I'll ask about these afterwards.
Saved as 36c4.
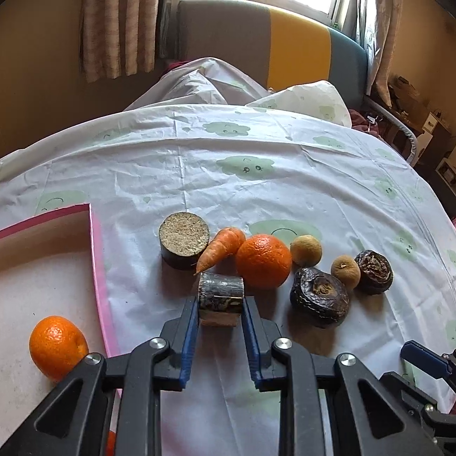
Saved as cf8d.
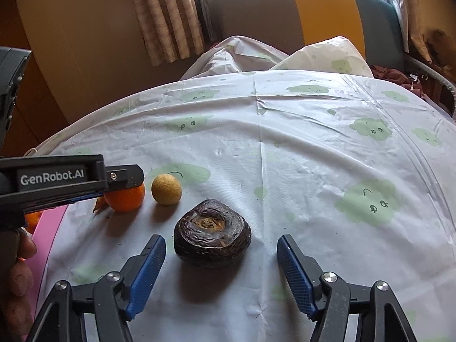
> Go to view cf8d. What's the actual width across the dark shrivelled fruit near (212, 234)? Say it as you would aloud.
Four centimetres
